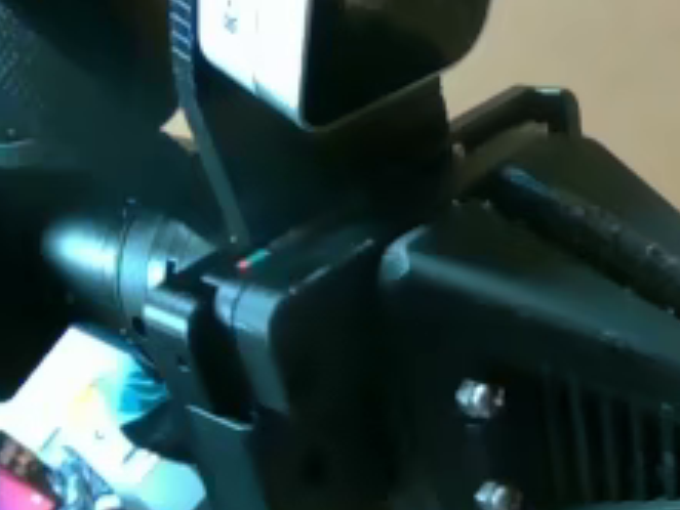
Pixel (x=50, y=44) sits 0.200 m from the camera.
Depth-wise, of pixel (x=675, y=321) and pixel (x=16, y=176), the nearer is pixel (x=675, y=321).
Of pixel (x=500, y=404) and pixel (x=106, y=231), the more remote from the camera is pixel (x=106, y=231).
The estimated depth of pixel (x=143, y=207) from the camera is 0.220 m.
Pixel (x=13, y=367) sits 0.251 m from the camera.
